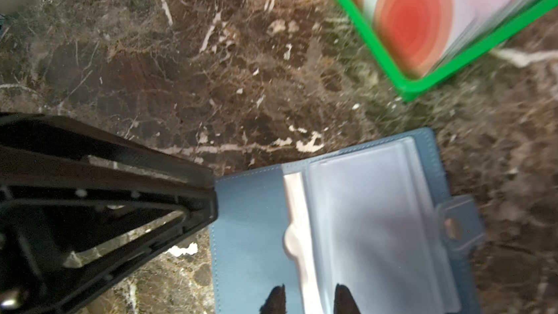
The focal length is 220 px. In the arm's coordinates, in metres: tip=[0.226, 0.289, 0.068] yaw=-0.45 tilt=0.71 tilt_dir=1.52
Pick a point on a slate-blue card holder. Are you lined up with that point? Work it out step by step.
Slate-blue card holder: pixel (354, 226)
Spot straight below the gripper: (335, 267)
Gap right in the image ≈ 0.013 m
Gap up in the image ≈ 0.025 m
Image right, in the arm's axes = (cos(yaw), sin(yaw)) = (cos(-0.45), sin(-0.45)) = (0.900, -0.435)
Image up, in the arm's axes = (-sin(yaw), cos(yaw)) = (0.435, 0.900)
Move = gap right × image right + gap up × image up = 0.013 × (0.900, -0.435) + 0.025 × (0.435, 0.900) = (0.023, 0.017) m
New position = tip + move = (0.226, 0.289) + (0.023, 0.017) = (0.249, 0.306) m
Distance to move = √(0.023² + 0.017²) = 0.029 m
Lined up (within 0.02 m)? 0.029 ≥ 0.02, so no
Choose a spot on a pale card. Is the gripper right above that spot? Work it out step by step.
Pale card: pixel (377, 229)
Spot straight below the gripper: (335, 267)
Gap right in the image ≈ 0.028 m
Gap up in the image ≈ 0.023 m
Image right, in the arm's axes = (cos(yaw), sin(yaw)) = (cos(-0.45), sin(-0.45)) = (0.900, -0.435)
Image up, in the arm's axes = (-sin(yaw), cos(yaw)) = (0.435, 0.900)
Move = gap right × image right + gap up × image up = 0.028 × (0.900, -0.435) + 0.023 × (0.435, 0.900) = (0.035, 0.009) m
New position = tip + move = (0.226, 0.289) + (0.035, 0.009) = (0.261, 0.298) m
Distance to move = √(0.035² + 0.009²) = 0.036 m
Lined up (within 0.02 m)? 0.036 ≥ 0.02, so no
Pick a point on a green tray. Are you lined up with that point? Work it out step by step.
Green tray: pixel (432, 80)
Spot straight below the gripper: (335, 267)
Gap right in the image ≈ 0.058 m
Gap up in the image ≈ 0.092 m
Image right, in the arm's axes = (cos(yaw), sin(yaw)) = (cos(-0.45), sin(-0.45)) = (0.900, -0.435)
Image up, in the arm's axes = (-sin(yaw), cos(yaw)) = (0.435, 0.900)
Move = gap right × image right + gap up × image up = 0.058 × (0.900, -0.435) + 0.092 × (0.435, 0.900) = (0.092, 0.058) m
New position = tip + move = (0.226, 0.289) + (0.092, 0.058) = (0.318, 0.347) m
Distance to move = √(0.092² + 0.058²) = 0.109 m
Lined up (within 0.02 m)? 0.109 ≥ 0.02, so no
